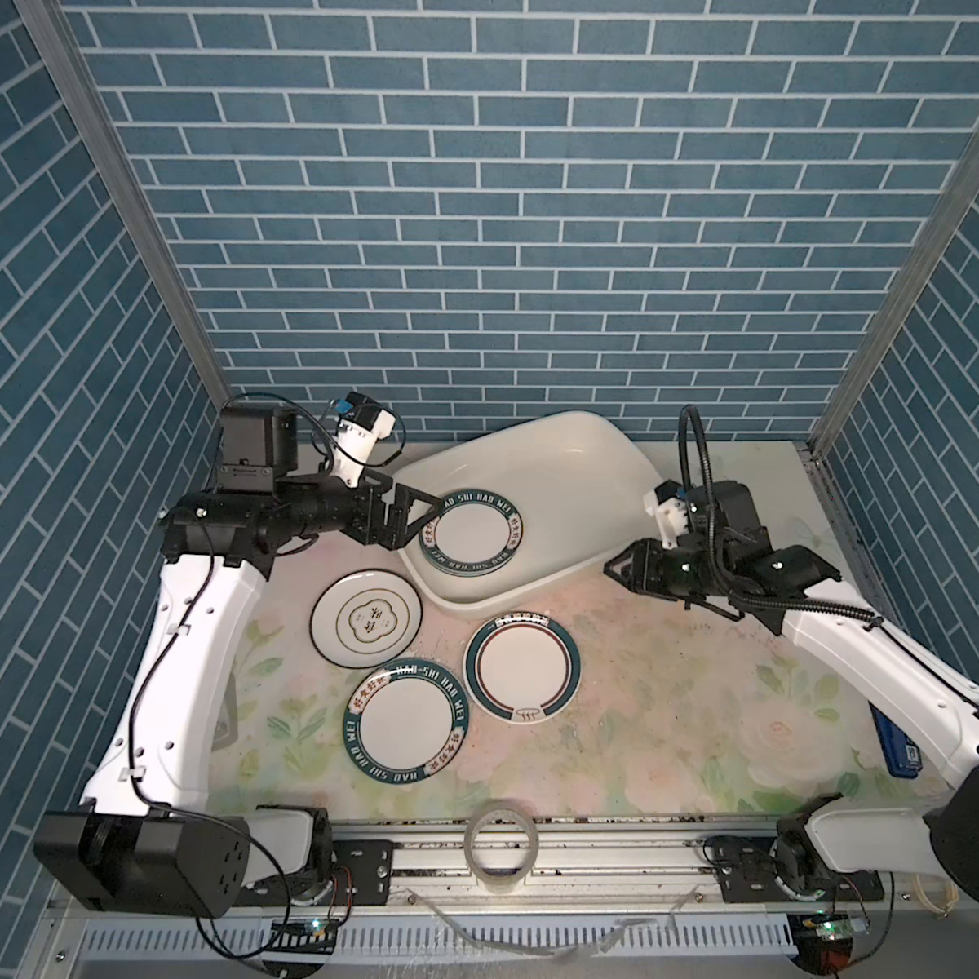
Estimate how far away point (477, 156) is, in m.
0.84
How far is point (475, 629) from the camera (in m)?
0.96
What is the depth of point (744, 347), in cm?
109.4
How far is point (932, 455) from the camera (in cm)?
94.6
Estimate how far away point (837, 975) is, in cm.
69.0
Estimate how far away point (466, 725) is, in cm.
86.0
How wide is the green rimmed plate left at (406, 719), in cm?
17.5
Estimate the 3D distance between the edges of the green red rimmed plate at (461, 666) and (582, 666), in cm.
18.6
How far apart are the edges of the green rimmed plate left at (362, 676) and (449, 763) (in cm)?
18.0
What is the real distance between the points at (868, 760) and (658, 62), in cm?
97.8
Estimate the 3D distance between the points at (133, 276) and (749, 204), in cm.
93.5
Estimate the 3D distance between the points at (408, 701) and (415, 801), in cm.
14.0
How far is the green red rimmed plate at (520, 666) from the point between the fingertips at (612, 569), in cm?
23.3
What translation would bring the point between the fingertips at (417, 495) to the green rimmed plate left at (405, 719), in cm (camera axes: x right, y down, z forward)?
-4.2, 32.3, 16.2
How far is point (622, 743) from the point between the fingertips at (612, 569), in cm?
26.2
